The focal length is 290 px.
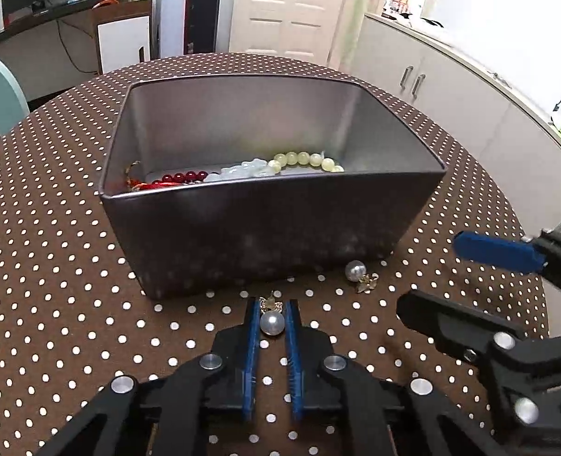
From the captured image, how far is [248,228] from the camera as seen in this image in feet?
0.342

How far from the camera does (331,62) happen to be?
2114 millimetres

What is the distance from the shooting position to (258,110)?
0.548 feet

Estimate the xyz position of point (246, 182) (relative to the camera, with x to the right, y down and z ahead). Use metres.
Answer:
(-0.010, -0.014, 0.086)

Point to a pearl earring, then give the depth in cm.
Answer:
(272, 323), 12.2 cm

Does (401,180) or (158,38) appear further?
(158,38)

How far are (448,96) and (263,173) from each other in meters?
0.949

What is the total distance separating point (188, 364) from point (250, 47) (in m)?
2.227

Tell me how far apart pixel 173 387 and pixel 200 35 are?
174.3cm

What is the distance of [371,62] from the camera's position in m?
1.065

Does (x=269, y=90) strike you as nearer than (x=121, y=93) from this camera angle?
Yes

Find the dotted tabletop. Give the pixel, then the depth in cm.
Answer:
[39,290], 11.1 cm

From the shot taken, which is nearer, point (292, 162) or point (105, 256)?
point (105, 256)

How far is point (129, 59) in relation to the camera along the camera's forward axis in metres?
1.121

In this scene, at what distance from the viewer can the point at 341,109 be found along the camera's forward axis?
18.0 cm

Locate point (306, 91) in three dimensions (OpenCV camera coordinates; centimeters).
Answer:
(1.7, -8.6, 16.5)

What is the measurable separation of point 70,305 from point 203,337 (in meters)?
0.073

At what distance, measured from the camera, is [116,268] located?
0.131 meters

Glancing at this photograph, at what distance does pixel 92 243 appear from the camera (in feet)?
0.451
